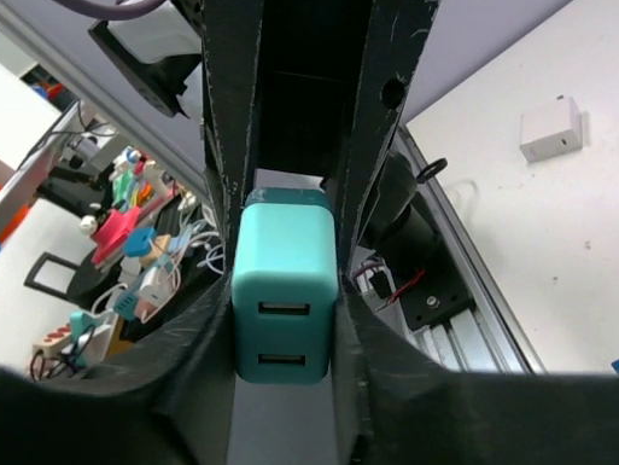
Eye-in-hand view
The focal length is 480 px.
The small white block at 550,128 is at a depth of 49.5 centimetres.
The depth at the spot at pixel 526,123 is 52.7 centimetres.
From the viewpoint of this photo, the spot at pixel 351,395 is 9.8 centimetres away.
